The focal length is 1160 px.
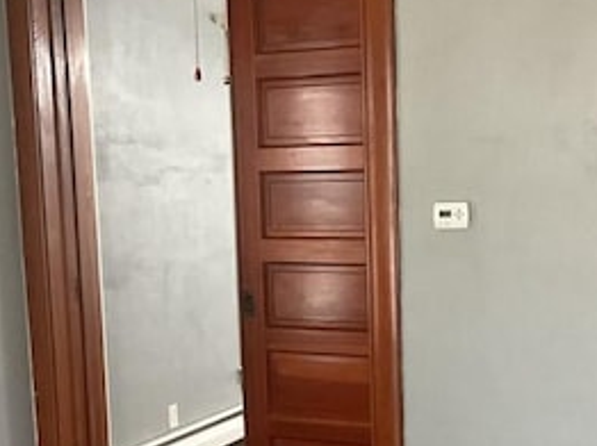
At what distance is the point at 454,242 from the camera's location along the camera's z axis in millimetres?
3791

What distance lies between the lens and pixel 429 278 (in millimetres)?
3849

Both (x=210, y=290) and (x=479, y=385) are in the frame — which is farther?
(x=210, y=290)

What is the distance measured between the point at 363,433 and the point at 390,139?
1.08 metres

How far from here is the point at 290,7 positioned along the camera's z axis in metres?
4.19

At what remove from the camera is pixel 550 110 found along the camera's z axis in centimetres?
362

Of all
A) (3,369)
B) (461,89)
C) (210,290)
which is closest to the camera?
(461,89)

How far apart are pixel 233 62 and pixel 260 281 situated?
808 mm

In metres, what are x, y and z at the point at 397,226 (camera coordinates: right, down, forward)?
(0.33, 0.01, 3.89)

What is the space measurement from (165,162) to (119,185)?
1.20 ft

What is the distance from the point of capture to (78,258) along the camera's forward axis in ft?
15.7

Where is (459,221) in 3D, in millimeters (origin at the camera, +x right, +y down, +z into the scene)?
(525, -2, 3774)

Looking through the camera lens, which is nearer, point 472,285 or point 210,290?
point 472,285

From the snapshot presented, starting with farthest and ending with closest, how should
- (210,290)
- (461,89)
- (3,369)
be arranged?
1. (210,290)
2. (3,369)
3. (461,89)

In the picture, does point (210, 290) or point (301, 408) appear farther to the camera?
point (210, 290)

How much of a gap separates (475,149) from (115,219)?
2.04 metres

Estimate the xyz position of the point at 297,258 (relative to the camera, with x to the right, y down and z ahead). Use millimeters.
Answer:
(-3, 132, 4255)

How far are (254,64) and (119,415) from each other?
182 centimetres

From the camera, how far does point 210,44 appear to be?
596cm

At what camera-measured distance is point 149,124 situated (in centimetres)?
544

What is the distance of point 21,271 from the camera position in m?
4.66

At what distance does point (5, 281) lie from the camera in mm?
4593

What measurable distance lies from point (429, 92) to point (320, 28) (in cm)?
53
